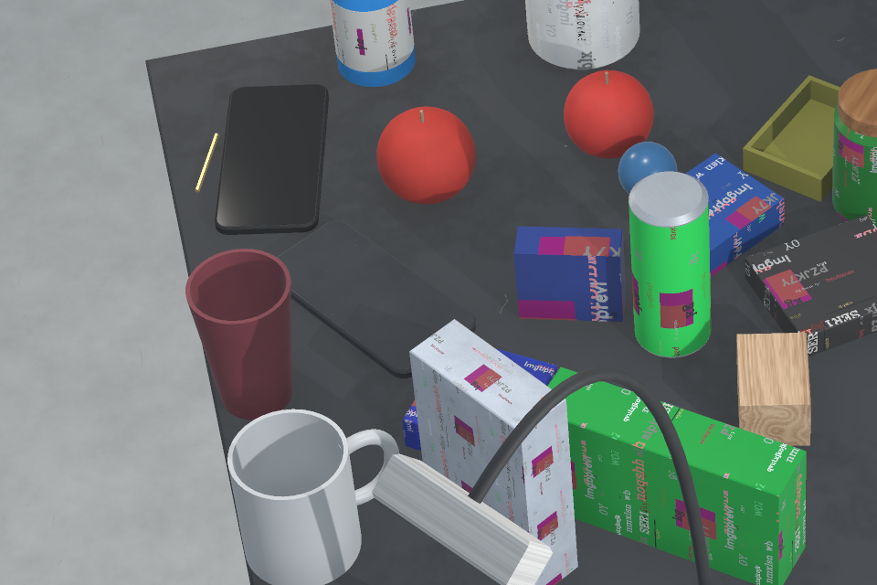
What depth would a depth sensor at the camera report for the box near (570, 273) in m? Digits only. 2.09
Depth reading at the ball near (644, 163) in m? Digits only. 2.18
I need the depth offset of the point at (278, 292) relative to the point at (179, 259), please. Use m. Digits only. -1.46
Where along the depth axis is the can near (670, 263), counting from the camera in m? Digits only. 2.02
